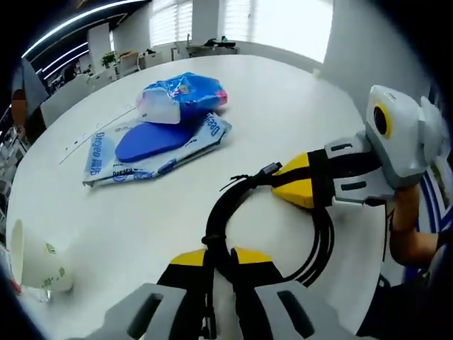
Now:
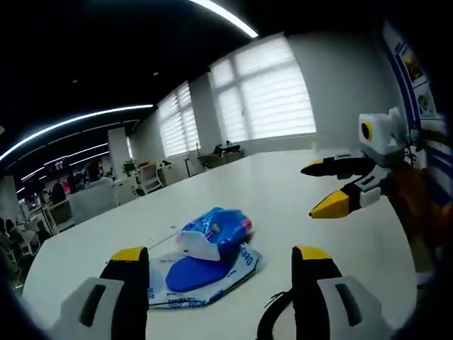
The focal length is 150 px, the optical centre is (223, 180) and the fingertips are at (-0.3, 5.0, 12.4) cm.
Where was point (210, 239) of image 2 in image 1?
[173, 97]
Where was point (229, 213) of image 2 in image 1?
[203, 79]
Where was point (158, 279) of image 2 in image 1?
[109, 150]
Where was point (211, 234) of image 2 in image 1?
[177, 93]
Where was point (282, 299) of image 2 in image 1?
[243, 184]
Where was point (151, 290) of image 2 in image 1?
[99, 164]
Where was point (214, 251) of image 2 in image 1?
[175, 111]
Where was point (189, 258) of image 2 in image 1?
[146, 123]
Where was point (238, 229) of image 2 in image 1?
[209, 97]
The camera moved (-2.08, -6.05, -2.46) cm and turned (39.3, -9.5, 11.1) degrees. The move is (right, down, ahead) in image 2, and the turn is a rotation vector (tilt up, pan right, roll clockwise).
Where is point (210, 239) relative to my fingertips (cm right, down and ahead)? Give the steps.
In image 1: (173, 97)
Lens distortion: too large to triangulate
Depth ≈ 23.6 cm
Right of the camera ≈ -2.2 cm
Down from the camera ≈ 9.8 cm
Offset = (right, down, depth) − fingertips = (-2.2, 9.8, 23.6) − (-0.3, 5.0, 12.4) = (-1.9, 4.8, 11.2) cm
Would closing now pinch that exact spot? no
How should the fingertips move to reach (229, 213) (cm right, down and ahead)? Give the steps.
In image 1: (203, 79)
Lens distortion: too large to triangulate
Depth ≈ 31.1 cm
Right of the camera ≈ 1.3 cm
Down from the camera ≈ 7.0 cm
Offset = (right, down, depth) − fingertips = (1.3, 7.0, 31.1) − (-0.3, 5.0, 12.4) = (1.6, 2.0, 18.7) cm
Would closing now pinch that exact spot? no
